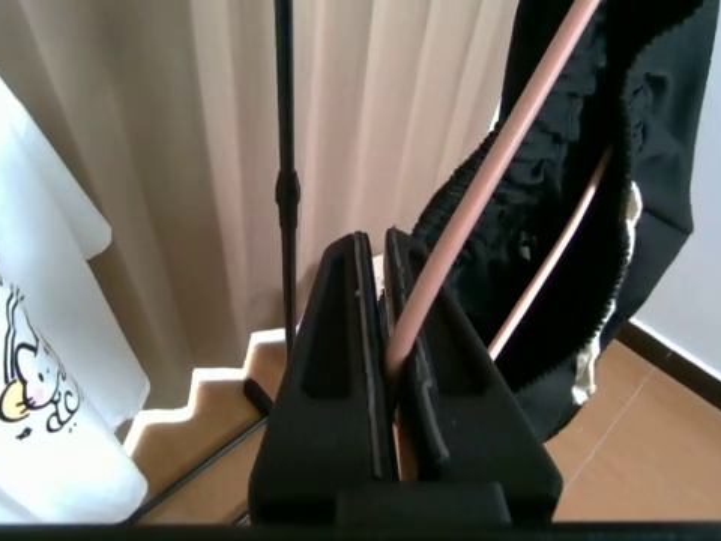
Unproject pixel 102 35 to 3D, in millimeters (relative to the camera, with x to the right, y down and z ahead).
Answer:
(-340, -311, 626)

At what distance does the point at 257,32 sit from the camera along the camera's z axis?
2.659 ft

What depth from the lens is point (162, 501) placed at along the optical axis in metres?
1.131

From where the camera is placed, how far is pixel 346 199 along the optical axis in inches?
50.21

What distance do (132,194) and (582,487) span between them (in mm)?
1250

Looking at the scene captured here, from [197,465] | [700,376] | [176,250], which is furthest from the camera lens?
[700,376]

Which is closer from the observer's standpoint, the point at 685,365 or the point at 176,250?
the point at 176,250

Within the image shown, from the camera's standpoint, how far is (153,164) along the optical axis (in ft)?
2.712

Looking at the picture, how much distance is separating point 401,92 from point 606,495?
111.7cm

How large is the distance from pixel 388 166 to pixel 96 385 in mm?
878

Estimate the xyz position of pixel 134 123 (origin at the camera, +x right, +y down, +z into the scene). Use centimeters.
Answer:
(-35.9, -23.4, 76.0)

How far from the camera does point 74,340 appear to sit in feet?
2.248

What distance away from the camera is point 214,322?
120.3 cm

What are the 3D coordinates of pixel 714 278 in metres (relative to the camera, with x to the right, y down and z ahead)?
(0.904, 0.021, 1.276)

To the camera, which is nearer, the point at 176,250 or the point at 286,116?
the point at 286,116

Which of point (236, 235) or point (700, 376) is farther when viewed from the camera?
point (700, 376)

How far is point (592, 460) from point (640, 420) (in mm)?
214

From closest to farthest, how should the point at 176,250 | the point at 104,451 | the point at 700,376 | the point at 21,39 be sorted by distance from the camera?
the point at 21,39, the point at 104,451, the point at 176,250, the point at 700,376

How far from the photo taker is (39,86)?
564 mm

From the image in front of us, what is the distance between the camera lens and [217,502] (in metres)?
1.142

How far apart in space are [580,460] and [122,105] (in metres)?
1.340

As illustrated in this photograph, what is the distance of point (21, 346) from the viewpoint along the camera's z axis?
19.08 inches

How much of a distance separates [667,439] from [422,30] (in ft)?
4.097
